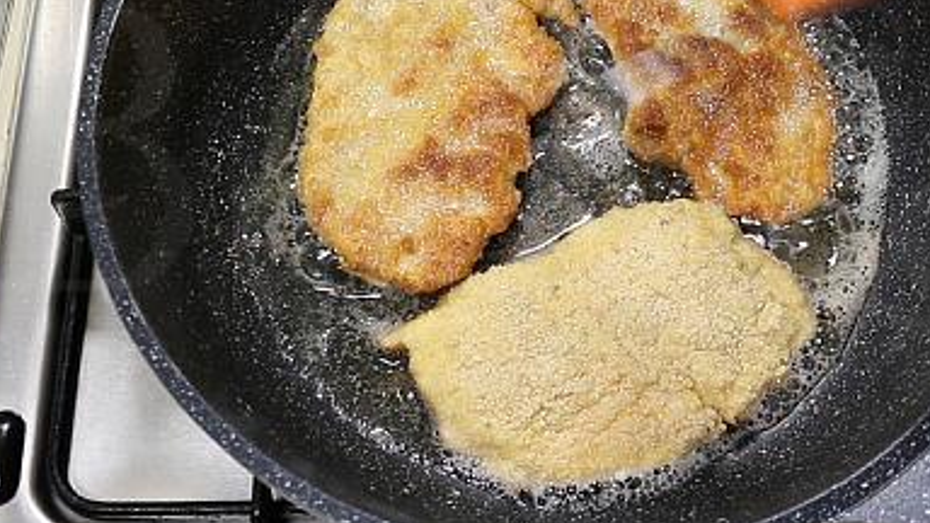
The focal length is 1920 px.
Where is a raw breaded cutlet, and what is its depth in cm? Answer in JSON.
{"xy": [606, 345], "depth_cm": 60.1}
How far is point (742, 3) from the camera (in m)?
0.671
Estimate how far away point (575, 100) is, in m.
0.665
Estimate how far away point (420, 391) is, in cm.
60.6
